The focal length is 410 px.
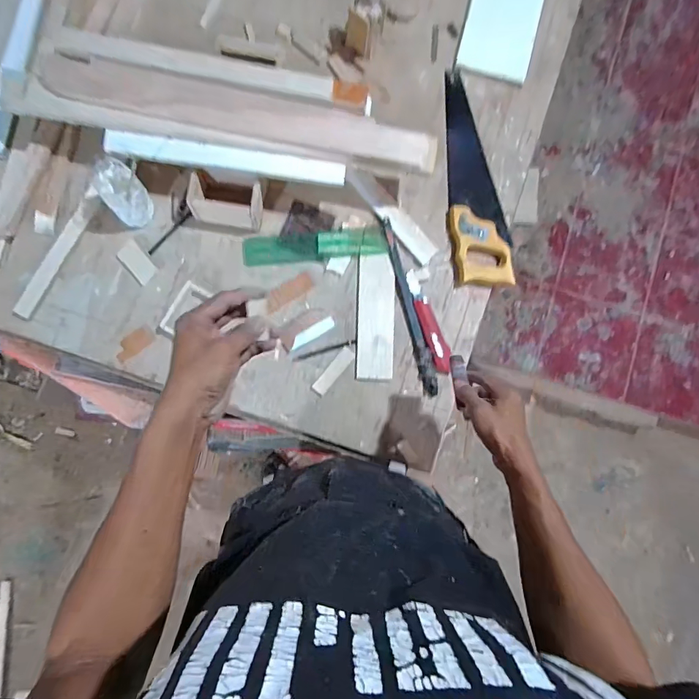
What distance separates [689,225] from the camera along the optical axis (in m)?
1.551

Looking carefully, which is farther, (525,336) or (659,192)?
(659,192)

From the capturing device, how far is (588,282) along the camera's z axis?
1.446 meters

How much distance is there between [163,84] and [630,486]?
1.704m

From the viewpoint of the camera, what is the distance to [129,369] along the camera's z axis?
0.691m

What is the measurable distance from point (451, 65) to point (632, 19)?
1.403 meters

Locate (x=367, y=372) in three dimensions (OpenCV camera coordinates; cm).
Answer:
(2.9, 4.5, 71.1)

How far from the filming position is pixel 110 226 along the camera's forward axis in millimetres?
706

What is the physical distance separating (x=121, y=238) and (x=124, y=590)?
1.914ft

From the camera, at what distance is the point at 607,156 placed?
61.86 inches

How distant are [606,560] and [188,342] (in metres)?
1.597

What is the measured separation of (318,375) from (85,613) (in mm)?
463

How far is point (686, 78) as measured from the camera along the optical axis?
164.8cm

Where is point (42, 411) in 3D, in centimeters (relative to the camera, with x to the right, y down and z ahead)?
(-102.6, 21.4, 132.8)

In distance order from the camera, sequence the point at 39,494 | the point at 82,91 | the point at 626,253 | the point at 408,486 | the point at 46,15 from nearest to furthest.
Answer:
1. the point at 408,486
2. the point at 82,91
3. the point at 46,15
4. the point at 39,494
5. the point at 626,253

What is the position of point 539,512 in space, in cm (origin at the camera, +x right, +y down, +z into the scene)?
(19.8, 17.3, 42.4)

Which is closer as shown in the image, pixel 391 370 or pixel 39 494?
pixel 391 370

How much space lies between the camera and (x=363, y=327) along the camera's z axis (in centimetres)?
72.4

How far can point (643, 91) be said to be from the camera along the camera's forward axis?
1673 mm

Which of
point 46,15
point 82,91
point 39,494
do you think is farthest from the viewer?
point 39,494

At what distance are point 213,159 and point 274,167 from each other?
96 mm

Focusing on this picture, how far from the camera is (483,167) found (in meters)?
0.819
